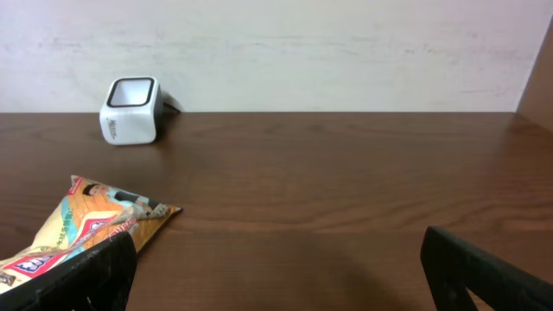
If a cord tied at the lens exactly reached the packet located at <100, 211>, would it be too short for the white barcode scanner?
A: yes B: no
A
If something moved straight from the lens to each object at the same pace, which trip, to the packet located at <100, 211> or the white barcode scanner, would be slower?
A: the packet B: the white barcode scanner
B
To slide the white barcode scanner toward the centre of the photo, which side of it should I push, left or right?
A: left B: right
A
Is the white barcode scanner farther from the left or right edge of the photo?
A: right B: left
A
